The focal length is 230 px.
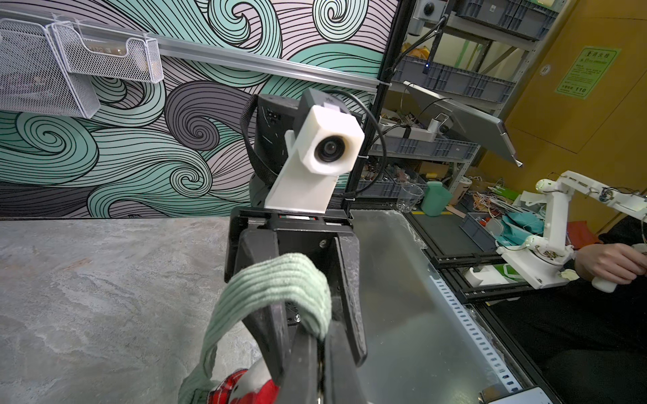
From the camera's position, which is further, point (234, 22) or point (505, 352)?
point (505, 352)

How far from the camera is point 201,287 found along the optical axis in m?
0.523

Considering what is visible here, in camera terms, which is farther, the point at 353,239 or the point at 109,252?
the point at 109,252

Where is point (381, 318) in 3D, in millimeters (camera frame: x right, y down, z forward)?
(151, 255, 547)

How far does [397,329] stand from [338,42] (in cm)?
67.3

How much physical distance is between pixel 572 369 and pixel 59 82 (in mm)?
1200

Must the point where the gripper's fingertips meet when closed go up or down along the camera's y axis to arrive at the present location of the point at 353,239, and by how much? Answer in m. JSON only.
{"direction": "up", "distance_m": 0.026}

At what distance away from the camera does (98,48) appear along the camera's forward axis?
411 millimetres

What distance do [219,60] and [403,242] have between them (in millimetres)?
722

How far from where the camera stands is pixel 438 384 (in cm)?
45.7

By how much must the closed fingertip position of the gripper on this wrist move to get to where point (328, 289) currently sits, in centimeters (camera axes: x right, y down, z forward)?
(0.4, -1.6, 0.4)

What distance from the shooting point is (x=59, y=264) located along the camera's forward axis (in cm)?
50.1

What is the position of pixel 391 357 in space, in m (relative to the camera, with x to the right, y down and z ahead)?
(0.154, 0.302, 0.483)

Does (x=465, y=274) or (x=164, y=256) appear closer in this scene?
(x=164, y=256)

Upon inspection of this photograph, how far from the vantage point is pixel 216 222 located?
2.275 ft

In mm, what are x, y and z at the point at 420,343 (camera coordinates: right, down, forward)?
(230, 295, 518)

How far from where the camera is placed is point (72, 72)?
41.6 cm

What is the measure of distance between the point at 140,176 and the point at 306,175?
69.1cm

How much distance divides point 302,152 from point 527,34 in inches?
105.81

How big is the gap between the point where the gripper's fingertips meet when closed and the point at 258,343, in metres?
0.054

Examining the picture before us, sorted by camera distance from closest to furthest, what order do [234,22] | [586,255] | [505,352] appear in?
1. [234,22]
2. [505,352]
3. [586,255]

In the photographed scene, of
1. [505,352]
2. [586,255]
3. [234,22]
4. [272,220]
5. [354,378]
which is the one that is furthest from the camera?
[586,255]

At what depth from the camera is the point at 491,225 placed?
2.234 m

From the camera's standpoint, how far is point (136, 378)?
37.8cm

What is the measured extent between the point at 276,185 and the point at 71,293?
0.584 metres

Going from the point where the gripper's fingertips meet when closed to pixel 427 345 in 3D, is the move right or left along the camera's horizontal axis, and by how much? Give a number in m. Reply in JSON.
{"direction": "right", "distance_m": 0.246}

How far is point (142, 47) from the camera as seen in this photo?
426mm
